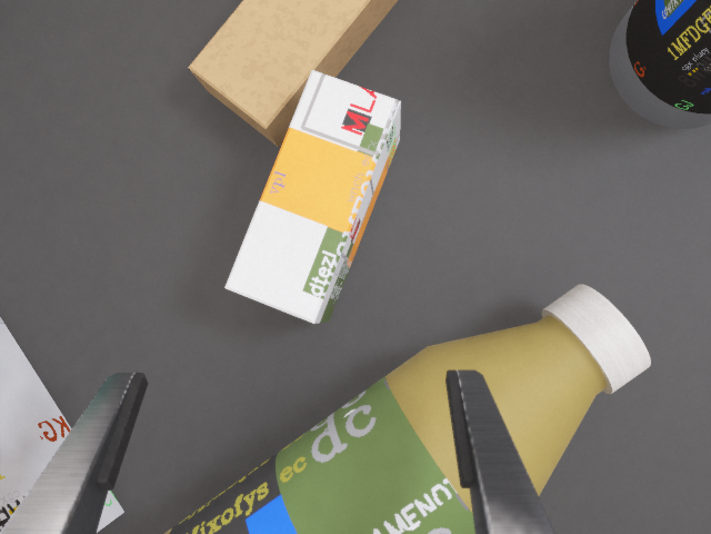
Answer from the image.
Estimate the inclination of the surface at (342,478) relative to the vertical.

~59 deg

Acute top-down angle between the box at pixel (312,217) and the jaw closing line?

~68 deg

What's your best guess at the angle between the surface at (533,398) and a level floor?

~23 deg

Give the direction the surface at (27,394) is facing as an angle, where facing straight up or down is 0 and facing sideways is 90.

~90 deg

